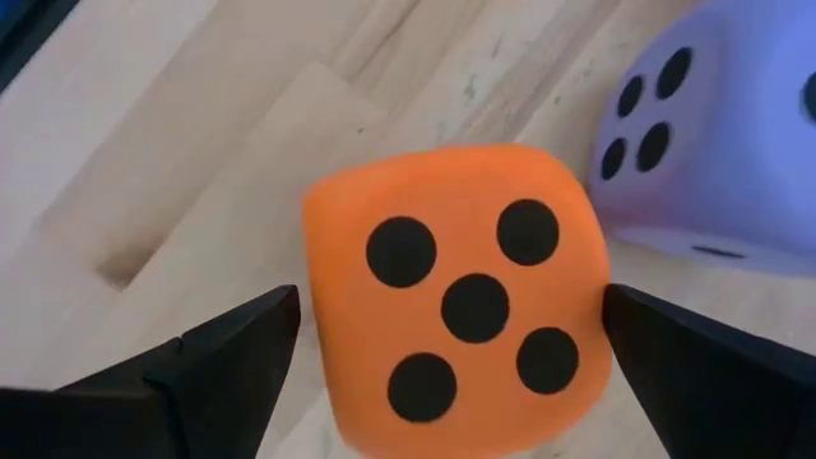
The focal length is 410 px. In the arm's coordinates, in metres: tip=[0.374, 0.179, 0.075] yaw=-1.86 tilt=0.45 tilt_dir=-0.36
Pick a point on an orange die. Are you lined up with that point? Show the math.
Orange die: at (458, 306)
Where the gripper would land: (450, 302)
Error right in the picture ~ 0.000 m
Error up in the picture ~ 0.000 m
Picture right, in the arm's axes = (cos(yaw), sin(yaw)) = (cos(-1.86), sin(-1.86)) = (-0.285, -0.958)
Picture up, in the arm's axes = (-sin(yaw), cos(yaw)) = (0.958, -0.285)
Move = error right * picture right + error up * picture up = 0.000 * (-0.285, -0.958) + 0.000 * (0.958, -0.285) = (0.000, 0.000) m
New position = tip + move = (0.374, 0.179) + (0.000, 0.000) = (0.374, 0.179) m
Length of the move = sqrt(0.000**2 + 0.000**2) = 0.000 m
Lined up (within 0.02 m)? 0.000 < 0.02, so yes
